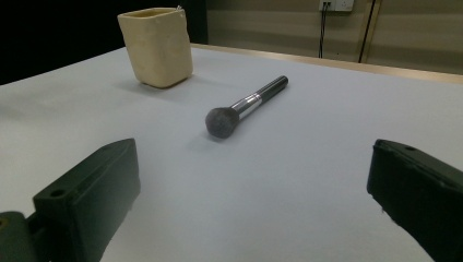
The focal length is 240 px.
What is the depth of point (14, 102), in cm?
38.5
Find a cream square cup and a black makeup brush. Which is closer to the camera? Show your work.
Cream square cup: at (153, 26), depth ≈ 32.7 cm
Black makeup brush: at (224, 117), depth ≈ 25.3 cm
Depths: 25.3 < 32.7
Closer to the camera: black makeup brush
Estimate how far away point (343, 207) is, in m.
0.18
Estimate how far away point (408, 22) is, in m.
1.16
